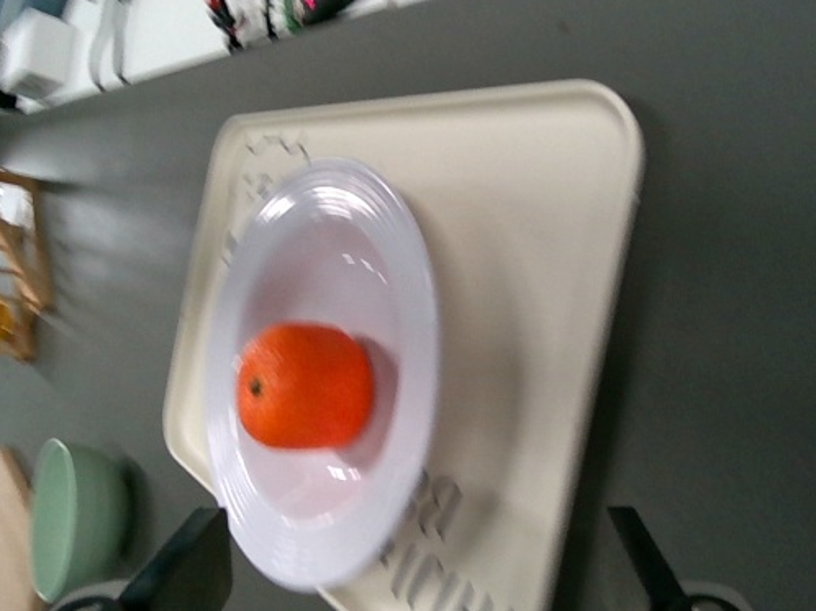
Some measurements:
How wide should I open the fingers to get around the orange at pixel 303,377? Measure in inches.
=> Roughly 2.7 inches.
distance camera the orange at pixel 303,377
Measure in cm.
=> It's 30.8 centimeters away.
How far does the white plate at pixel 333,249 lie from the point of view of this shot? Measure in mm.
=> Depth: 380 millimeters.
